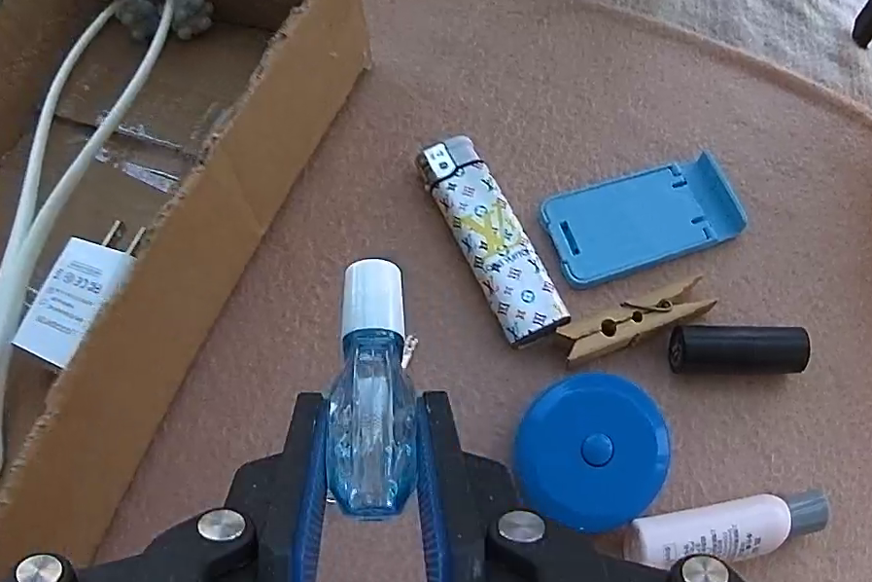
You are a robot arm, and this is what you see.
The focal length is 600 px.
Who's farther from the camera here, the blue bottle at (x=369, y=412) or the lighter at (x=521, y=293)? the lighter
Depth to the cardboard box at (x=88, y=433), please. around 15.0 cm
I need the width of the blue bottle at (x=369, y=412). around 1.7 cm
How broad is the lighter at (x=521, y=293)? around 2.3 cm
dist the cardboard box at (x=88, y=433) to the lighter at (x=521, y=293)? around 14.0 cm
